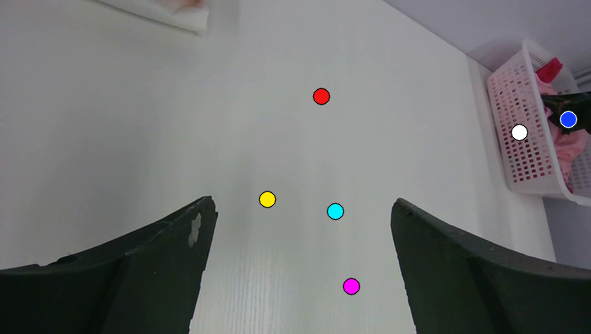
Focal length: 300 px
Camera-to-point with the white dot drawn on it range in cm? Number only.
61.7
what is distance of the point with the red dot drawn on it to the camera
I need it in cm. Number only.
42.2
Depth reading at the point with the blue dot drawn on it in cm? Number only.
61.6
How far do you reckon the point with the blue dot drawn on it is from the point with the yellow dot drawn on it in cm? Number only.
66.8
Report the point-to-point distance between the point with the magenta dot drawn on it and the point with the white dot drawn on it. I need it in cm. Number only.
51.4
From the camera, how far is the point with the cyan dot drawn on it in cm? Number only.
38.3
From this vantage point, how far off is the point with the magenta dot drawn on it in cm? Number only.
36.7
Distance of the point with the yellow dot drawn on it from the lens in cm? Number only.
33.8
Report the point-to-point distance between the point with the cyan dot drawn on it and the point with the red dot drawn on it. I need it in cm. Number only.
16.0
